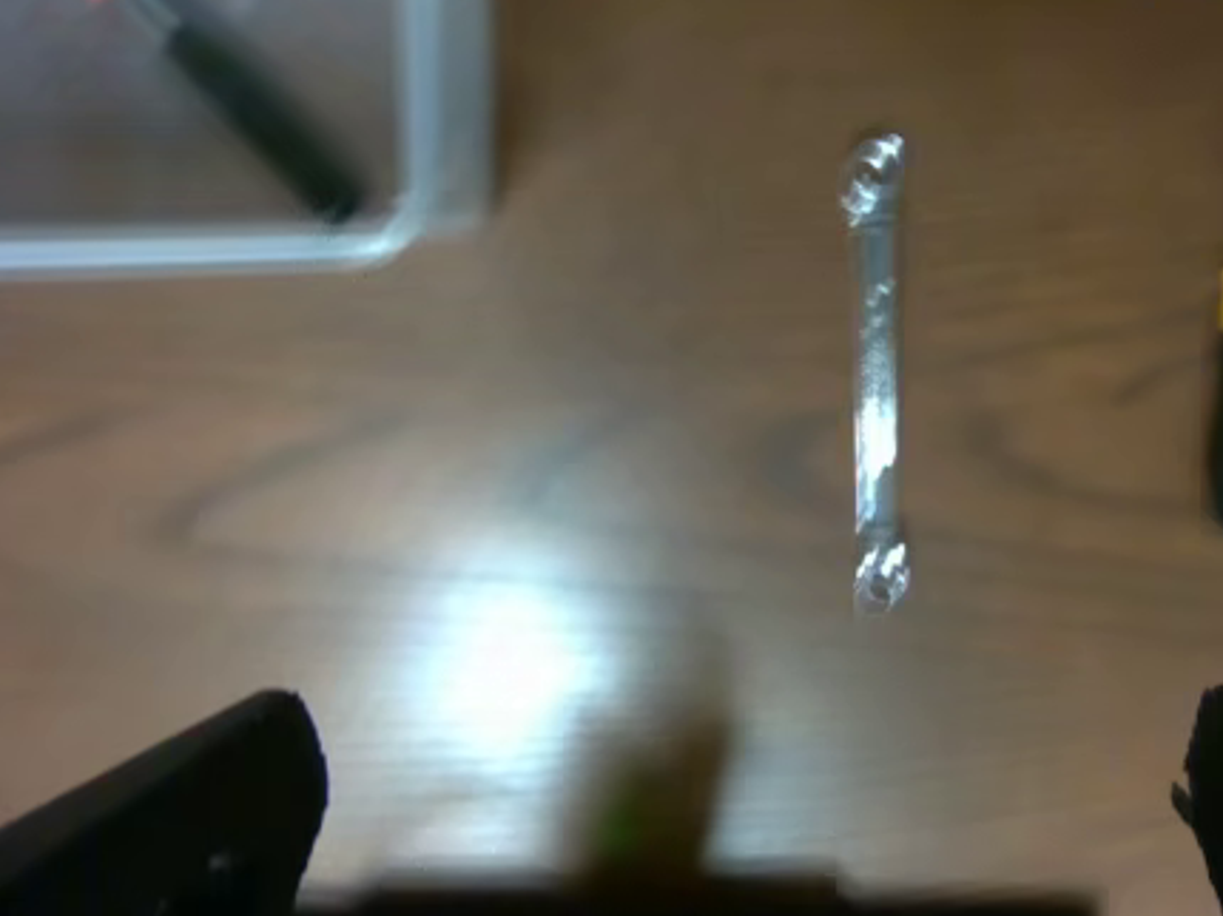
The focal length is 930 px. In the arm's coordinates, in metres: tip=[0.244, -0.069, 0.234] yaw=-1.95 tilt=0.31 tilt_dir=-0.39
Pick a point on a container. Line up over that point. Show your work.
Container: pixel (41, 157)
Spot straight below the gripper: (738, 439)
Error right in the image ≈ -0.254 m
Error up in the image ≈ 0.101 m
Image right, in the arm's axes = (cos(yaw), sin(yaw)) = (cos(-1.95), sin(-1.95)) = (-0.370, -0.929)
Image up, in the arm's axes = (-sin(yaw), cos(yaw)) = (0.929, -0.370)
Move = error right * image right + error up * image up = -0.254 * (-0.370, -0.929) + 0.101 * (0.929, -0.370) = (0.188, 0.199) m
Goal = tip + move = (0.244, -0.069) + (0.188, 0.199) = (0.432, 0.130) m
Distance to move = sqrt(0.188^2 + 0.199^2) = 0.274 m
Already lined up (within 0.02 m)? 0.274 >= 0.02, so no
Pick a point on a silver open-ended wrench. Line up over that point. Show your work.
Silver open-ended wrench: pixel (874, 169)
Spot straight below the gripper: (738, 439)
Error right in the image ≈ 0.048 m
Error up in the image ≈ 0.096 m
Image right, in the arm's axes = (cos(yaw), sin(yaw)) = (cos(-1.95), sin(-1.95)) = (-0.370, -0.929)
Image up, in the arm's axes = (-sin(yaw), cos(yaw)) = (0.929, -0.370)
Move = error right * image right + error up * image up = 0.048 * (-0.370, -0.929) + 0.096 * (0.929, -0.370) = (0.071, -0.080) m
Goal = tip + move = (0.244, -0.069) + (0.071, -0.080) = (0.315, -0.149) m
Distance to move = sqrt(0.071^2 + (-0.080)^2) = 0.107 m
Already lined up (within 0.02 m)? 0.107 >= 0.02, so no
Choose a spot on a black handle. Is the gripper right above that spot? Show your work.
Black handle: pixel (263, 115)
Spot straight below the gripper: (738, 439)
Error right in the image ≈ -0.168 m
Error up in the image ≈ 0.115 m
Image right, in the arm's axes = (cos(yaw), sin(yaw)) = (cos(-1.95), sin(-1.95)) = (-0.370, -0.929)
Image up, in the arm's axes = (-sin(yaw), cos(yaw)) = (0.929, -0.370)
Move = error right * image right + error up * image up = -0.168 * (-0.370, -0.929) + 0.115 * (0.929, -0.370) = (0.169, 0.114) m
Goal = tip + move = (0.244, -0.069) + (0.169, 0.114) = (0.413, 0.045) m
Distance to move = sqrt(0.169^2 + 0.114^2) = 0.204 m
Lined up (within 0.02 m)? 0.204 >= 0.02, so no
